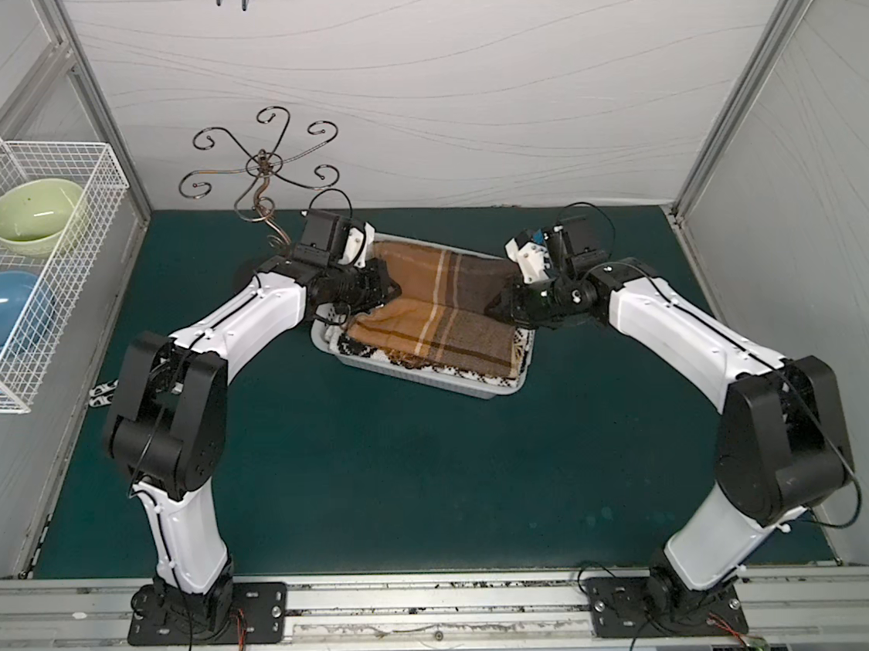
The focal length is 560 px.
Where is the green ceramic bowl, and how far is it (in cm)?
(27, 217), 74.9 cm
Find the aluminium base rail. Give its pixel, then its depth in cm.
(550, 615), 76.4 cm
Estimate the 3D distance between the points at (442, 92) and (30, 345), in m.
0.767
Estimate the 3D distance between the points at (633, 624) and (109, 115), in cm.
117.2
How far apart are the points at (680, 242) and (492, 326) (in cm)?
58.9
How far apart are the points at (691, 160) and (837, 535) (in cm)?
69.9
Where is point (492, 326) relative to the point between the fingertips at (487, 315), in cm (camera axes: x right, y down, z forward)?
0.1, 1.2, -4.4
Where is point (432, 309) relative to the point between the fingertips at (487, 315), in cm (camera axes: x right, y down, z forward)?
-8.9, -1.2, -2.5
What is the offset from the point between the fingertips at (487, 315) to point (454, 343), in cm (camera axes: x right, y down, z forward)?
-5.9, 3.4, -7.1
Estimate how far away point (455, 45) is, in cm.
97.0
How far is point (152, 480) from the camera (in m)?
0.508
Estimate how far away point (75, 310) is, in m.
0.687
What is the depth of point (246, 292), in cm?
62.7
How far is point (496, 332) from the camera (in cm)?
84.4
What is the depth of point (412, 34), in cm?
95.3
